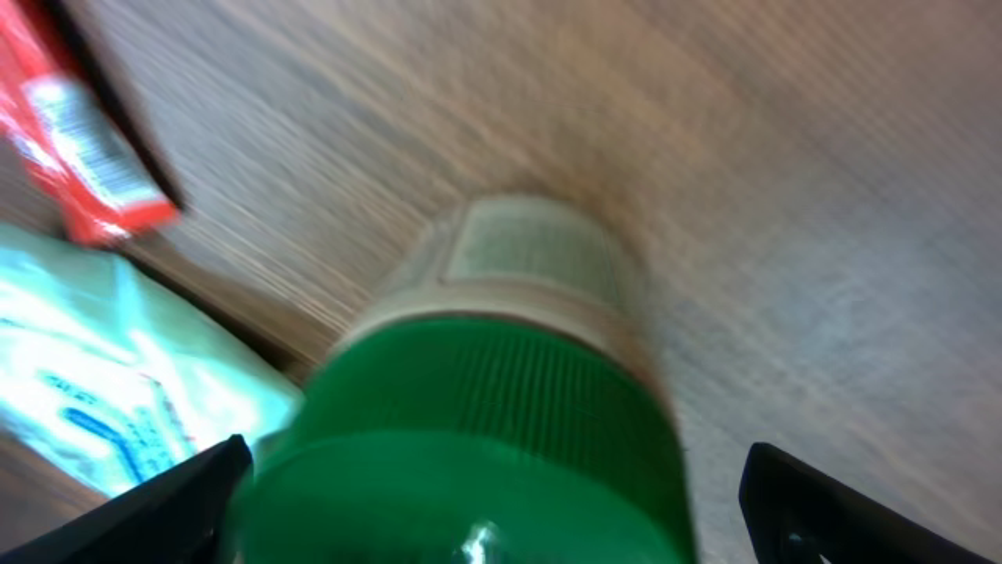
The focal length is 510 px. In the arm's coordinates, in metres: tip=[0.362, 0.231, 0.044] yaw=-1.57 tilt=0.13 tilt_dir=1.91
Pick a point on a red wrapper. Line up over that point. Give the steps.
Red wrapper: at (79, 155)
Going straight down, the gripper lands at: (520, 316)
Error right in the image: about -0.115 m
Error up in the image: about 0.043 m
Image right, in the arm's axes = (cos(yaw), sin(yaw)) = (cos(-1.57), sin(-1.57)) = (0.001, -1.000)
Image up, in the arm's axes = (-sin(yaw), cos(yaw)) = (1.000, 0.001)
Move = error right * image right + error up * image up = -0.115 * (0.001, -1.000) + 0.043 * (1.000, 0.001) = (0.043, 0.115) m
New position = tip + move = (0.362, 0.231) + (0.043, 0.115) = (0.405, 0.346) m
Length of the move = sqrt(0.043^2 + 0.115^2) = 0.123 m
Lined up to begin with (within 0.02 m)? 0.123 >= 0.02, so no
